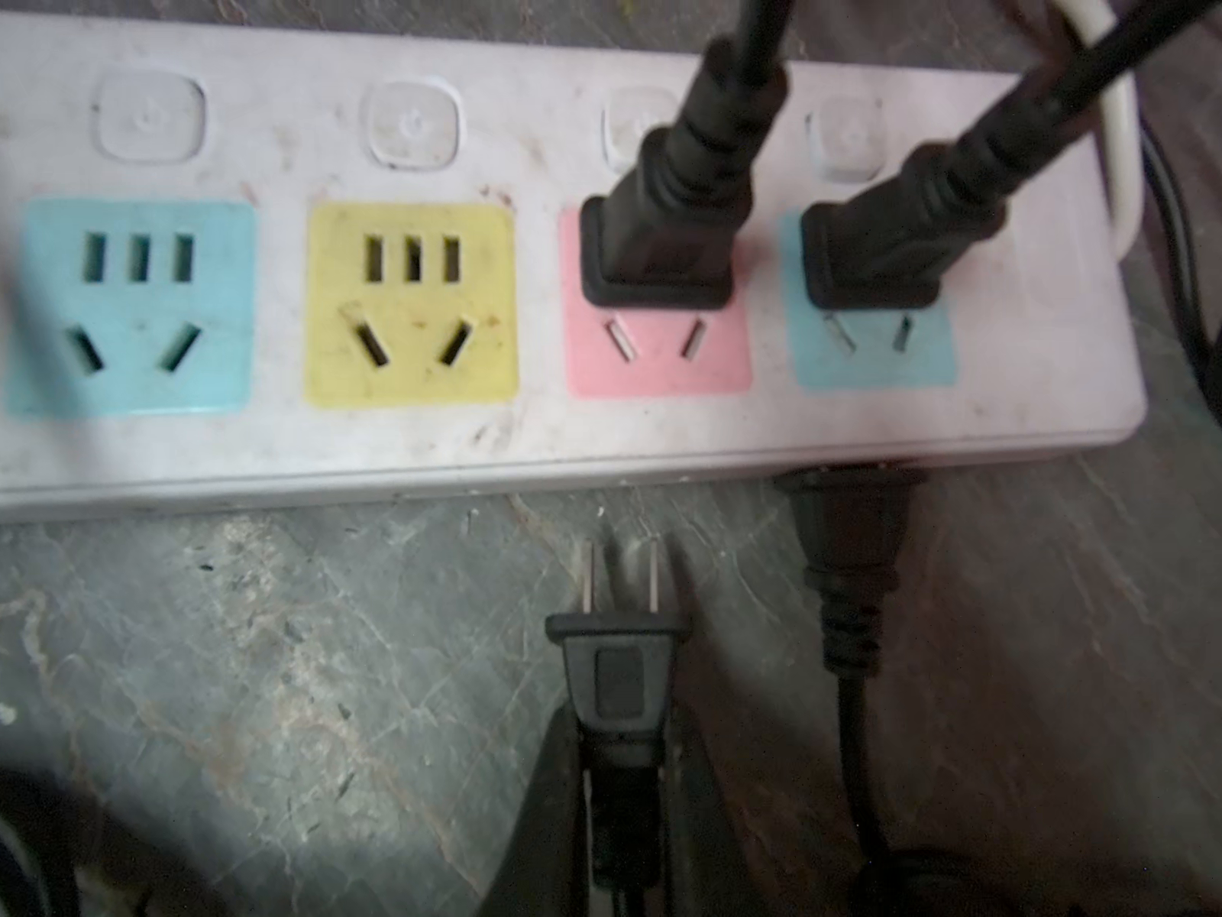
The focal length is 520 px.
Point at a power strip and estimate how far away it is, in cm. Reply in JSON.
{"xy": [260, 303], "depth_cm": 8.5}
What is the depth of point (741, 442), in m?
0.093
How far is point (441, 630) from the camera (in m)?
0.109
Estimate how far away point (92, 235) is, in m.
0.083
